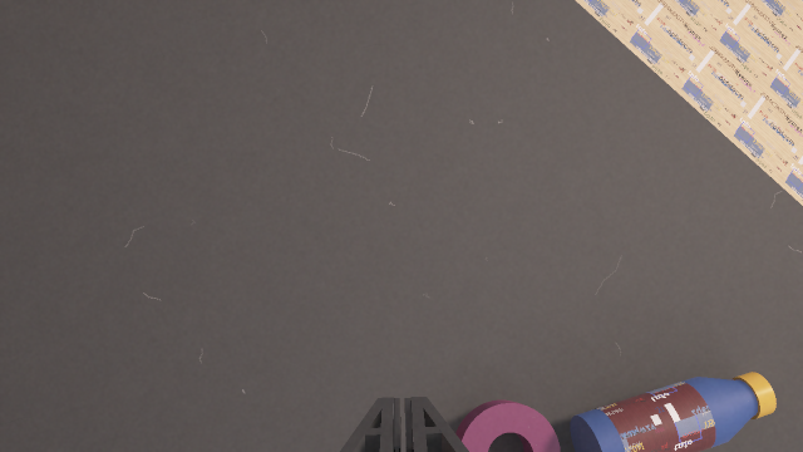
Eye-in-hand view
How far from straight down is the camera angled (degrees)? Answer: 13°
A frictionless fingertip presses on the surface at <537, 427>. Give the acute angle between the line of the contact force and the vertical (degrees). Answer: 0°
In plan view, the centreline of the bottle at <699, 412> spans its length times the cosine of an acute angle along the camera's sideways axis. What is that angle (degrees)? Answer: 15°
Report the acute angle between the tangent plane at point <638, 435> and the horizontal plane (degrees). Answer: 14°
